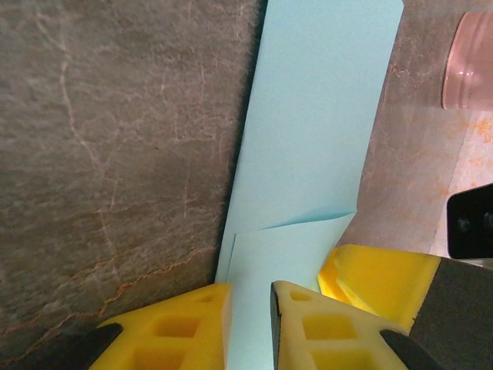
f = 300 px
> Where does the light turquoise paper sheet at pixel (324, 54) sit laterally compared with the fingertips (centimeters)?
2.8 centimeters to the right
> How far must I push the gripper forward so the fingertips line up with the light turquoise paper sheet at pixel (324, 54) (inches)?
2.0 inches
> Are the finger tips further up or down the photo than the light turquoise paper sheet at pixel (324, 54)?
down
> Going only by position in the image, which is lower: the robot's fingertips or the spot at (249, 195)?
the robot's fingertips
